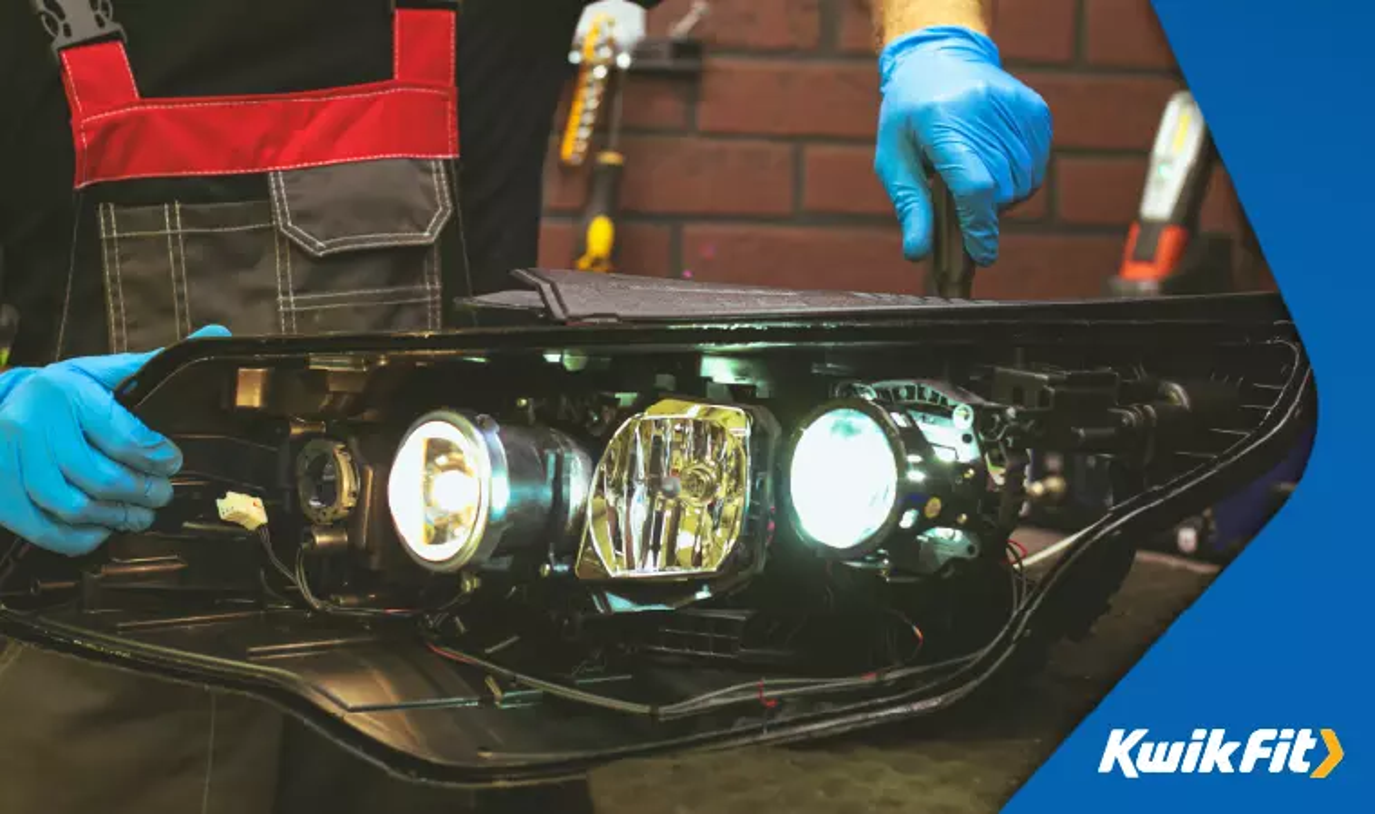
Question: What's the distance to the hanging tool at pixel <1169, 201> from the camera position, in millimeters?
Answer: 1289 mm

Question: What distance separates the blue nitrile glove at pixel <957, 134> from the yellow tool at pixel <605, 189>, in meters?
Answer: 0.552 m

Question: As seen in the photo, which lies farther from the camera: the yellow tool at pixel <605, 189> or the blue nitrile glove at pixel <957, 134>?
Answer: the yellow tool

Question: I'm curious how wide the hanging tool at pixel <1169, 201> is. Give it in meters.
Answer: 0.047 m

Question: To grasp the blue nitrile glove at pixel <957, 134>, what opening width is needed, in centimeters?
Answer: 10.6 cm

